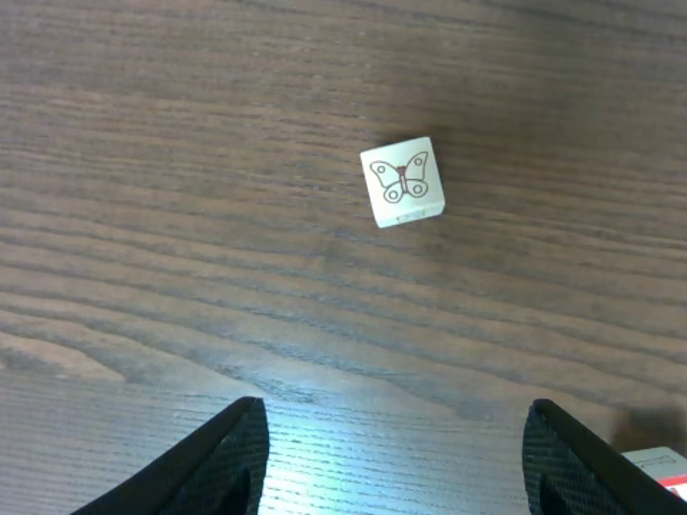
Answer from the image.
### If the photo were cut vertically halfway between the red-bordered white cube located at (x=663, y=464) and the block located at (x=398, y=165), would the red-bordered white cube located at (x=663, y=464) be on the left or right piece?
right

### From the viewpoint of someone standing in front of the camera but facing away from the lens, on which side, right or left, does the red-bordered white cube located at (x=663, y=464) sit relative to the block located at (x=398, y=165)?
right

